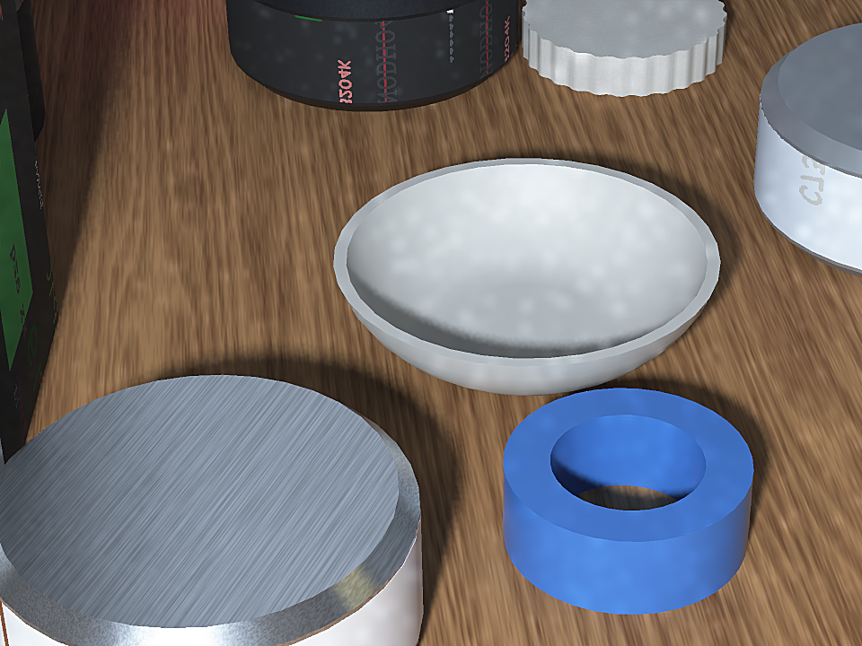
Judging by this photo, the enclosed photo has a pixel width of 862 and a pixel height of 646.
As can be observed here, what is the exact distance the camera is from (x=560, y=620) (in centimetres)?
43.8

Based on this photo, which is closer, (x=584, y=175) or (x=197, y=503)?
(x=197, y=503)

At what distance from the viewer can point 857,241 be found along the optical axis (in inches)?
20.85

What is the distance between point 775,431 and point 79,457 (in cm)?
15.8

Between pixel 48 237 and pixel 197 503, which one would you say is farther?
pixel 48 237

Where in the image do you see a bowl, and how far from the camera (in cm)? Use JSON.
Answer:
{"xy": [526, 273], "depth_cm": 53.6}

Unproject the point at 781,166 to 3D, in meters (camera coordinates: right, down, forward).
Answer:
(0.087, -0.039, 0.540)

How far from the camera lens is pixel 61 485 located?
0.42 metres

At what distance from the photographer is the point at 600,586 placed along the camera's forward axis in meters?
0.44

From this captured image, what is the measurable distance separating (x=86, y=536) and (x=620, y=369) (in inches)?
5.20

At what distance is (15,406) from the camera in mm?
478

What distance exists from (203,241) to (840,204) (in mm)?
160

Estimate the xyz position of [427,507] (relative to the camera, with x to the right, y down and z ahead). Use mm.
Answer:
(-1, 40, 468)

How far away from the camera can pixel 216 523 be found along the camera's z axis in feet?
1.34

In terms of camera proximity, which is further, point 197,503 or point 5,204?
point 5,204

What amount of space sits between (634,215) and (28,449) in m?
0.17

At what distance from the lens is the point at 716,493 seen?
0.44 metres

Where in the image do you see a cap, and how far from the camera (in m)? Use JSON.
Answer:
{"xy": [624, 43], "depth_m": 0.619}

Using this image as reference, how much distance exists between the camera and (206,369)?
512 mm
